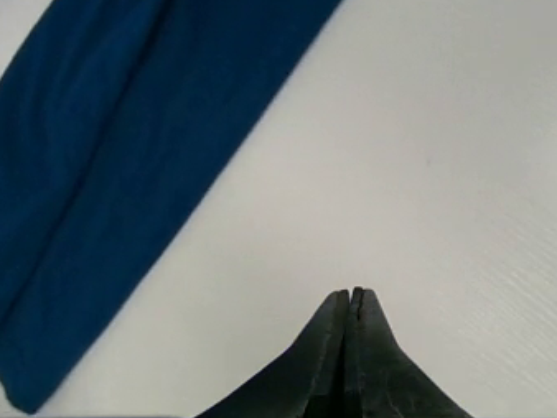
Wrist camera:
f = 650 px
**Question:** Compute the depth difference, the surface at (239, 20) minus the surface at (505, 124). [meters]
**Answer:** approx. 0.067 m

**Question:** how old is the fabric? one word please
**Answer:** unknown

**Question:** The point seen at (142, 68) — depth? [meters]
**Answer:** approx. 0.456 m

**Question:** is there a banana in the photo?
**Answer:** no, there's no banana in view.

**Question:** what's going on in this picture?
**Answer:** a dark gripper points at a pale surface with a piece of folded blue fabric lying in the upper left.

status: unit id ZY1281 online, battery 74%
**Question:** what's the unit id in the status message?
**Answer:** the unit id is ZY1281.

